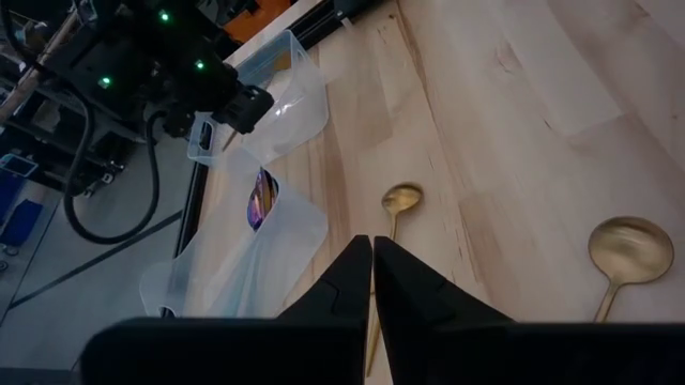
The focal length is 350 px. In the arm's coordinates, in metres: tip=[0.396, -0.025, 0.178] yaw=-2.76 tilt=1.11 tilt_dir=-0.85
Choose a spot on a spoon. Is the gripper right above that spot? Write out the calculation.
Spoon: pixel (628, 245)
Spot straight below the gripper: (515, 361)
Gap right in the image ≈ 0.084 m
Gap up in the image ≈ 0.049 m
Image right, in the arm's axes = (cos(yaw), sin(yaw)) = (cos(-2.76), sin(-2.76)) = (-0.928, -0.372)
Image up, in the arm's axes = (-sin(yaw), cos(yaw)) = (0.372, -0.928)
Move = gap right * image right + gap up * image up = 0.084 * (-0.928, -0.372) + 0.049 * (0.372, -0.928) = (-0.060, -0.077) m
Target = tip + move = (0.396, -0.025) + (-0.060, -0.077) = (0.336, -0.102) m
Length of the move = sqrt((-0.060)^2 + (-0.077)^2) = 0.098 m
Lined up (within 0.02 m)? 0.098 >= 0.02, so no
